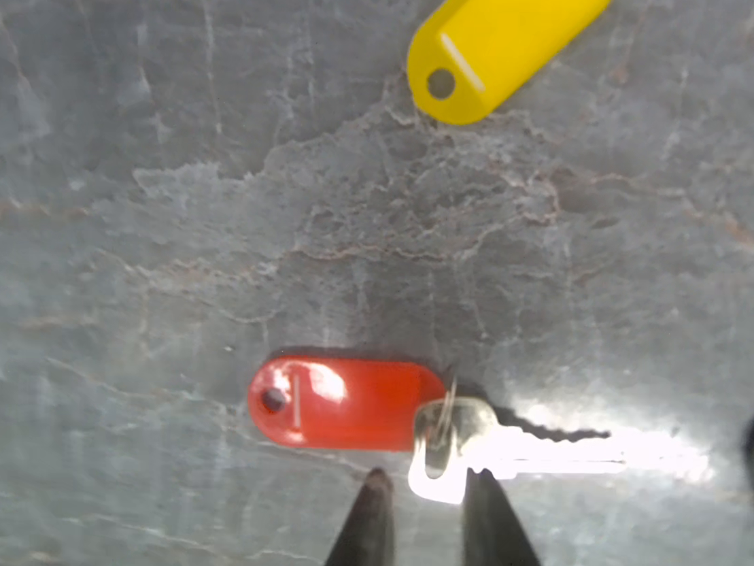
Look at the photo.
[request] Fingertips to the red-tagged key seen at <320, 401>, what's the distance? Use cm. Round it.
[reply] 3
[request] Fingertips to the silver metal key seen at <479, 443>, what's the distance? Use cm. Round it.
[reply] 2
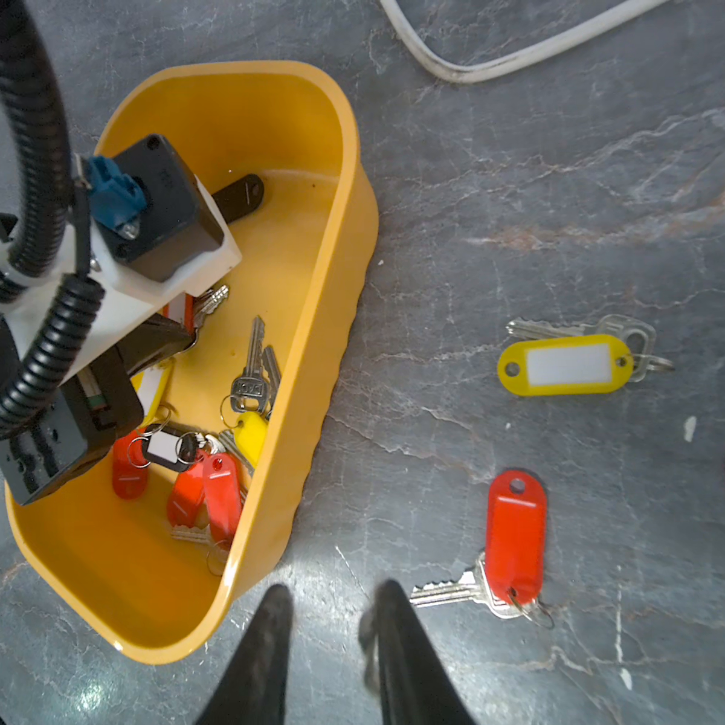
[request] Fingertips to the yellow-tagged key seen at <250, 431>, what's the distance? Use cm. Round it.
[reply] 14
[request] Fingertips to the red-tagged key seen at <516, 517>, what's the distance? Use cm. Round it.
[reply] 11
